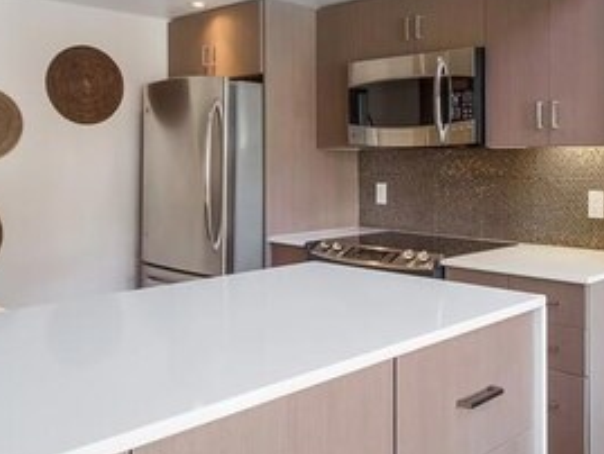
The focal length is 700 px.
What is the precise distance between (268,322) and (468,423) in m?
0.47

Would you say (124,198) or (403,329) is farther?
(124,198)

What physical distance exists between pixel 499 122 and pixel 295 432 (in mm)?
2193

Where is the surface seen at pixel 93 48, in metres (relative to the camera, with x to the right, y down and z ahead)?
(-1.16, -1.01, 3.97)

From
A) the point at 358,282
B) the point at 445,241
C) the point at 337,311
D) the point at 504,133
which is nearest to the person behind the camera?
the point at 337,311

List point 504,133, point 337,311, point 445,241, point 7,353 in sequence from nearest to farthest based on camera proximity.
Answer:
point 7,353 < point 337,311 < point 504,133 < point 445,241

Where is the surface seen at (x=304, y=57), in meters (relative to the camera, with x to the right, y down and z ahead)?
(0.02, -0.94, 3.78)

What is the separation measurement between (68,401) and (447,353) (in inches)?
28.3

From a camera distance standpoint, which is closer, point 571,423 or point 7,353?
point 7,353

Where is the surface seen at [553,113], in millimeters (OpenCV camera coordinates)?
(1046, -471, 2780)

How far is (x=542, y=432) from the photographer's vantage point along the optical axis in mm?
1657

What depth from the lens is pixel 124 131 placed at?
13.7 ft

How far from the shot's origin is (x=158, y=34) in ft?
13.9

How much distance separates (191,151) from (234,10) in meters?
0.81

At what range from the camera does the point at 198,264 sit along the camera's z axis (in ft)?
12.2

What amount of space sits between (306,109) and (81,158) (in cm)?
129

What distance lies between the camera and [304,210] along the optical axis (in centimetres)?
387

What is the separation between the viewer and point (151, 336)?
136 cm

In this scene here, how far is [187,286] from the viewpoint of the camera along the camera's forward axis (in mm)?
1808

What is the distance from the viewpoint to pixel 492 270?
2.63m

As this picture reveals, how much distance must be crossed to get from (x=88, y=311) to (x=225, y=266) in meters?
2.00

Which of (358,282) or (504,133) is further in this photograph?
(504,133)

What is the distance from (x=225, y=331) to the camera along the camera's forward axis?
1381 mm
